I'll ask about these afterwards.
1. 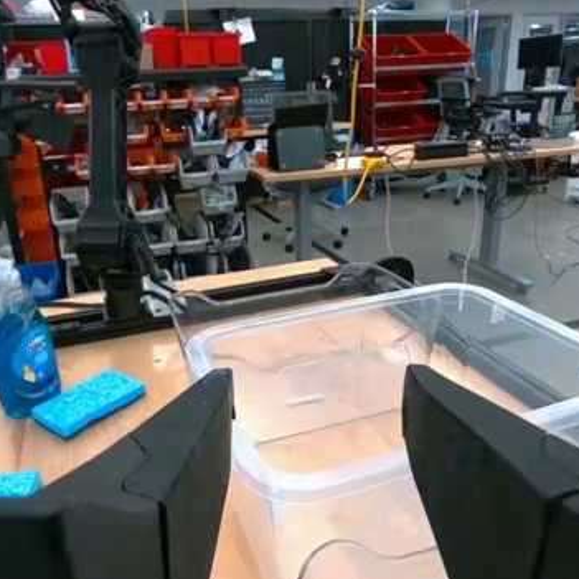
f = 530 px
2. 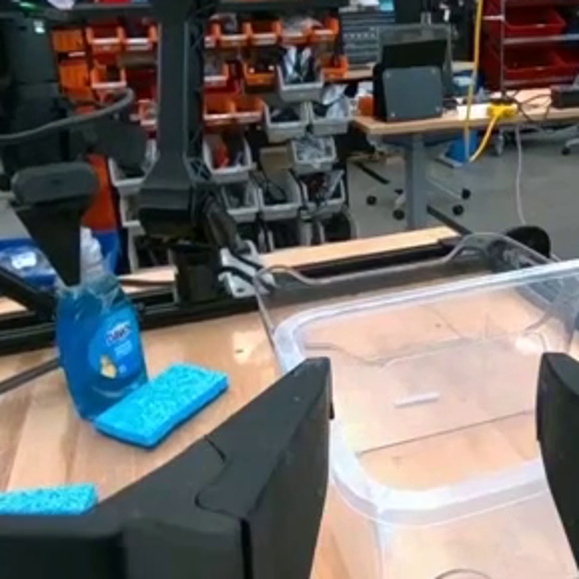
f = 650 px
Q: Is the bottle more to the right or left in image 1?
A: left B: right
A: A
